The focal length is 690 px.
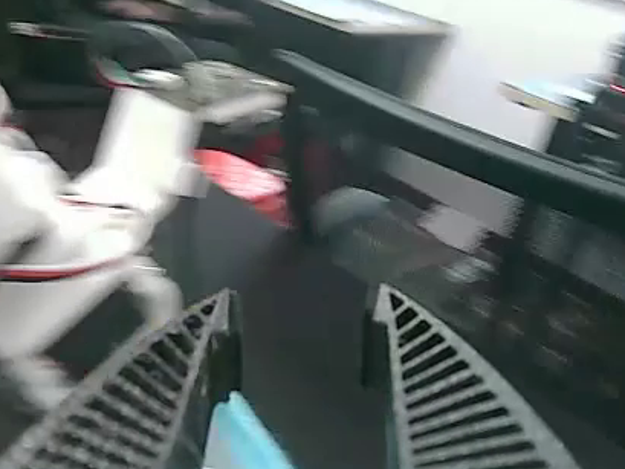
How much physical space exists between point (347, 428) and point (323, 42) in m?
1.89

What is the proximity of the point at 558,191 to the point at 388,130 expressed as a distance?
153 mm

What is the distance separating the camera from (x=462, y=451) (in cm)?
9.0

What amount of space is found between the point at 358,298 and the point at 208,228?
17.4 centimetres

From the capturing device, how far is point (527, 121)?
251.7 cm

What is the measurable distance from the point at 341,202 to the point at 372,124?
0.512ft

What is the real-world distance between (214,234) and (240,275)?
77mm

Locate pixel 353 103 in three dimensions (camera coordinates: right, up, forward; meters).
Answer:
(0.038, 0.121, 0.630)

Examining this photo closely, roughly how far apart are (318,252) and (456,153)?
17.6 cm

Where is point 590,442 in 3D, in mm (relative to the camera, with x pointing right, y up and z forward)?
(198, -147, 511)

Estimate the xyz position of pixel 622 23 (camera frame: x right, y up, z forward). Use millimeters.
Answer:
(1003, 683, 2235)

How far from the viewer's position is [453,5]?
2.63m

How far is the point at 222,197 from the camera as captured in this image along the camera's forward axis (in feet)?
2.48

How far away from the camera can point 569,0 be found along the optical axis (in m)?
2.34

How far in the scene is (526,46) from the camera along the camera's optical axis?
8.098 feet

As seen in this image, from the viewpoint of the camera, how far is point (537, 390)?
1.889 ft

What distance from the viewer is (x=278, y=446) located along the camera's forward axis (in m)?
0.46

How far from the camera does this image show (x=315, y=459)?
1.498ft
